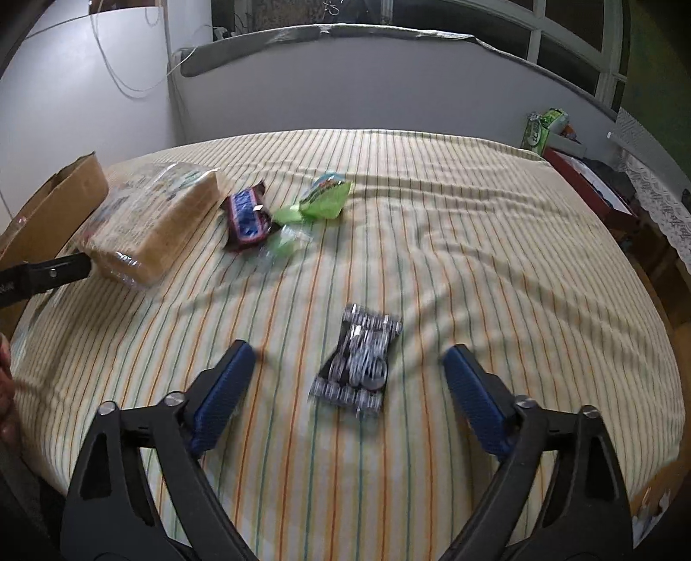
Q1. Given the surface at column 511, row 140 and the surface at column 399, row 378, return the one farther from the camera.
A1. the surface at column 511, row 140

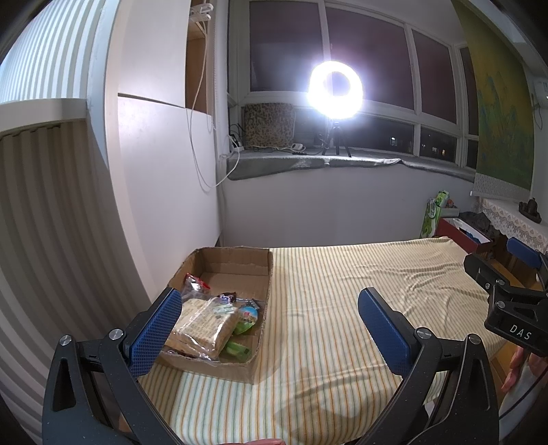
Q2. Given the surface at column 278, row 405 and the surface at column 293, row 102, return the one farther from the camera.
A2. the surface at column 293, row 102

